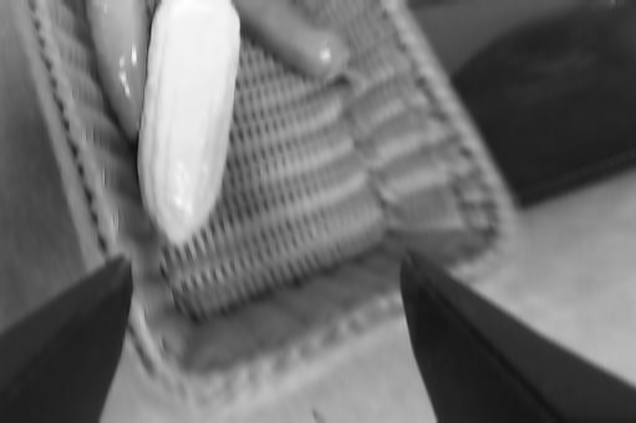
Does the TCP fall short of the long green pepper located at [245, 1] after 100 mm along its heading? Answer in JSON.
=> {"value": true}
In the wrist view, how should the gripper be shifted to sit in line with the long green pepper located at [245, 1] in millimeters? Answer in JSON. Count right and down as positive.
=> {"right_mm": -14, "down_mm": -27}
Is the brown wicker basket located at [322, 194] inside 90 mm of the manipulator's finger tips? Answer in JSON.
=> {"value": false}
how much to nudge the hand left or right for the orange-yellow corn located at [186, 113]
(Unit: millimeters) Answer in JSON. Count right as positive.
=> {"right_mm": -41}
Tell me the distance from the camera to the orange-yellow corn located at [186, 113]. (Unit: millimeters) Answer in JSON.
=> {"value_mm": 272}
